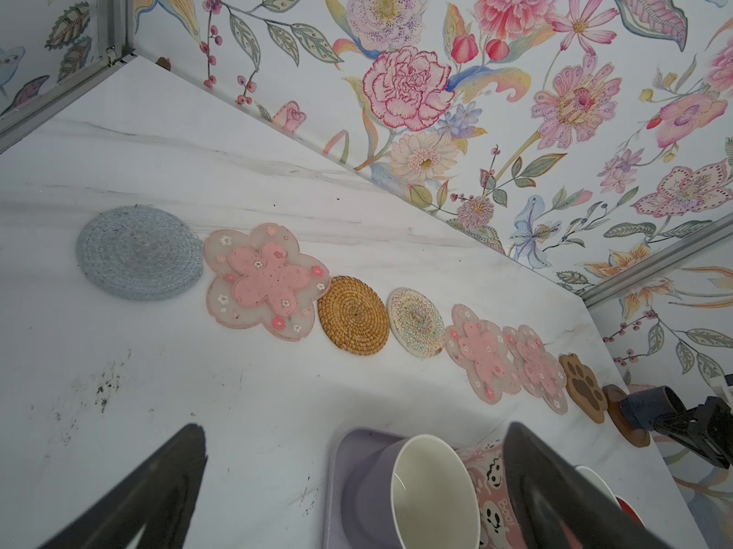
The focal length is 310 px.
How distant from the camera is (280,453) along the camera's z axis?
0.919 ft

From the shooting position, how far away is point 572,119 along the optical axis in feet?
1.91

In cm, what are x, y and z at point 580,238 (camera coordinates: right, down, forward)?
(53.2, -8.5, 78.9)

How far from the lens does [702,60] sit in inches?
19.96

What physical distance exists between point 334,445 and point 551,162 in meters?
0.65

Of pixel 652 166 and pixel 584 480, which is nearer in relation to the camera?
pixel 584 480

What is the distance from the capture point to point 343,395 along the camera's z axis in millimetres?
343

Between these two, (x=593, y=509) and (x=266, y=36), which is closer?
(x=593, y=509)

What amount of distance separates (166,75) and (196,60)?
0.07 m

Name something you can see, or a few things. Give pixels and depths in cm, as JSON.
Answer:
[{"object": "brown disc", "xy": [624, 428], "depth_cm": 61.2}, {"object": "grey coaster", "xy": [137, 258], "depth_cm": 29.4}]

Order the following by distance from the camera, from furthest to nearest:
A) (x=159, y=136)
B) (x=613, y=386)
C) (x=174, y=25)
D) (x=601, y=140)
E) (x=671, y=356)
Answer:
(x=671, y=356) > (x=613, y=386) > (x=601, y=140) > (x=174, y=25) > (x=159, y=136)

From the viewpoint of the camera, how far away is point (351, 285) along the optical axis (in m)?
0.43

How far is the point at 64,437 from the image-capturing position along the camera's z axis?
211 mm

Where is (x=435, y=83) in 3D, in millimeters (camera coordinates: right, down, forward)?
(119, -310, 536)

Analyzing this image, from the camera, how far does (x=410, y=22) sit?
1.550 feet

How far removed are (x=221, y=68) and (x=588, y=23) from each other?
586mm

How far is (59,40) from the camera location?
38.3 cm

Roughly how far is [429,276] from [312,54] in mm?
399
